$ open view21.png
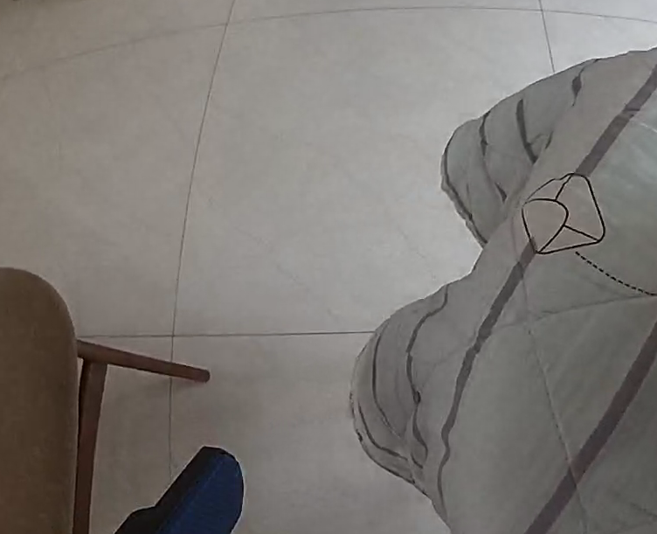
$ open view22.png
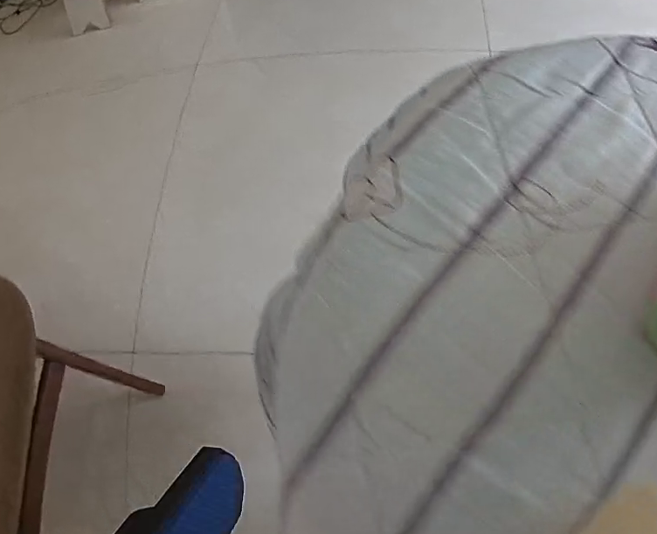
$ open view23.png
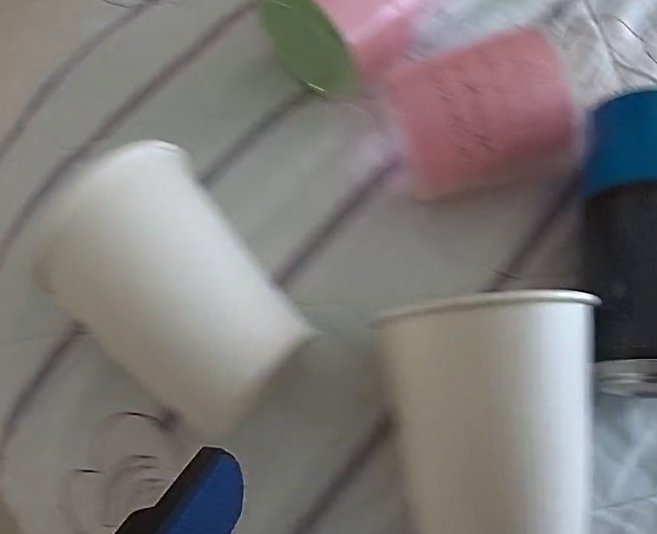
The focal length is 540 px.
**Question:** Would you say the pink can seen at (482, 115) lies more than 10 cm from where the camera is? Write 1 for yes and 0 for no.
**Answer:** 1

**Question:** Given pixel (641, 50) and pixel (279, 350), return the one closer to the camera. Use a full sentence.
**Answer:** Comparing how far pixel (641, 50) and pixel (279, 350) are from the camera, the nearer is pixel (279, 350).

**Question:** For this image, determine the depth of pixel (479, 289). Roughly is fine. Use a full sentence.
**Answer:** Relative to the camera, pixel (479, 289) sits at a depth of 21 cm.

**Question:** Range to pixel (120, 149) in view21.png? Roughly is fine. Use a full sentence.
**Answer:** The distance between the lens and pixel (120, 149) in view21.png is 119 cm.

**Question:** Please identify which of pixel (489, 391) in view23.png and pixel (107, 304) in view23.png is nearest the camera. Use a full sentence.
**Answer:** The nearer to the camera, of pixel (489, 391) in view23.png and pixel (107, 304) in view23.png, is pixel (489, 391) in view23.png.

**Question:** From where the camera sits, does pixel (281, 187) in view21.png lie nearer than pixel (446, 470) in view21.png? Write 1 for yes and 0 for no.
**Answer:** 0

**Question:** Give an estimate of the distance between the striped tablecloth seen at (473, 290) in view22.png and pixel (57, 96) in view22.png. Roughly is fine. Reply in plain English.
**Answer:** Straight-line distance, the striped tablecloth seen at (473, 290) in view22.png to pixel (57, 96) in view22.png: 159 cm.

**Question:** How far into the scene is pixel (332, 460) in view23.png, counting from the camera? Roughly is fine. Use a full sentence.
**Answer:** From where the picture was taken, pixel (332, 460) in view23.png is about 19 cm away.

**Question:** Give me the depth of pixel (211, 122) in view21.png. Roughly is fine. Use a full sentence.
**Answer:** Pixel (211, 122) in view21.png appears at a camera distance of 116 cm.

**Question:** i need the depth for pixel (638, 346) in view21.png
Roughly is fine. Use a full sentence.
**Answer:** The depth at pixel (638, 346) in view21.png is 20 cm.

